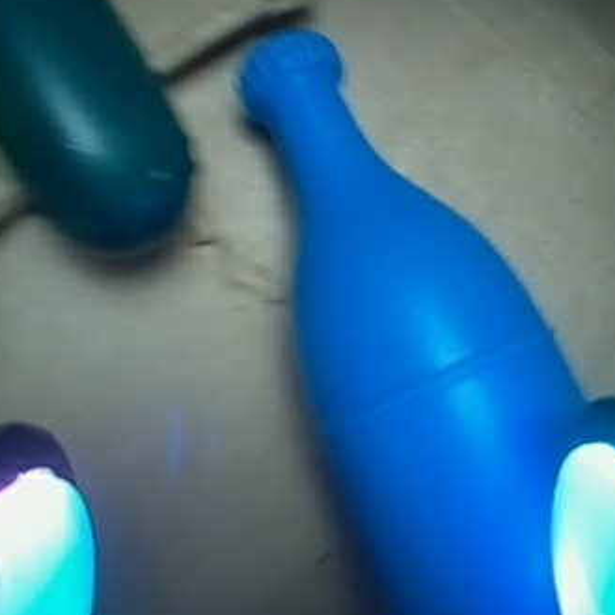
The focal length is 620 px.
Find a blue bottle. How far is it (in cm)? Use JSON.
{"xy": [446, 397], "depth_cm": 7.2}
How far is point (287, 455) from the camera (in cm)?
9.6
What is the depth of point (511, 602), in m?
0.066
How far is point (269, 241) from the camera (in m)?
0.103
